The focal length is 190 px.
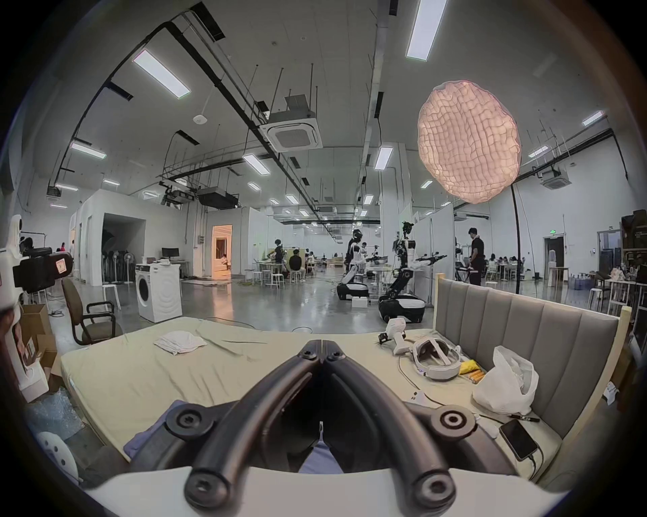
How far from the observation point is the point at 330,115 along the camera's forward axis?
4.69m

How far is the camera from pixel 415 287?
423.1 cm

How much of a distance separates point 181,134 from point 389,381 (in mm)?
8020

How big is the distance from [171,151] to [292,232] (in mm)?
6377

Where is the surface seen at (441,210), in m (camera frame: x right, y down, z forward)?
(2.021, -0.825, 2.815)

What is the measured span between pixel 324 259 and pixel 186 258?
5.91 meters

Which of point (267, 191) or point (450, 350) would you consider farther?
point (267, 191)

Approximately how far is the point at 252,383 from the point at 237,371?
0.11 meters

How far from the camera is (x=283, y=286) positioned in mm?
5955

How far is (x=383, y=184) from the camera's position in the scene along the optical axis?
6.29 m

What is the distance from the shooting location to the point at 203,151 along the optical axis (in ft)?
19.25

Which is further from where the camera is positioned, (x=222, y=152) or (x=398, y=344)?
(x=222, y=152)

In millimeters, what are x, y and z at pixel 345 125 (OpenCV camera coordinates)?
(710, -4263, 5121)

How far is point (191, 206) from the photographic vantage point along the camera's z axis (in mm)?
6732

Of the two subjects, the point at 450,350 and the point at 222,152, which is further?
the point at 222,152

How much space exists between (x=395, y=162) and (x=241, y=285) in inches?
275.00

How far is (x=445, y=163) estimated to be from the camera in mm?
1114

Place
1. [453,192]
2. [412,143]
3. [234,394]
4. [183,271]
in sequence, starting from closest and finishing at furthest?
1. [234,394]
2. [453,192]
3. [412,143]
4. [183,271]

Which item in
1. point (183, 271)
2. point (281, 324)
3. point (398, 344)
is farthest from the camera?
point (183, 271)

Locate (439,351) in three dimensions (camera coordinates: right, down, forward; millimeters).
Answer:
(521, 417, 693)

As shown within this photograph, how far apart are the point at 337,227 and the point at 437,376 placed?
7634 mm

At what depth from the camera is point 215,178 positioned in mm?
6761

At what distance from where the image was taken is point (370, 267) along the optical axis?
4.20 metres
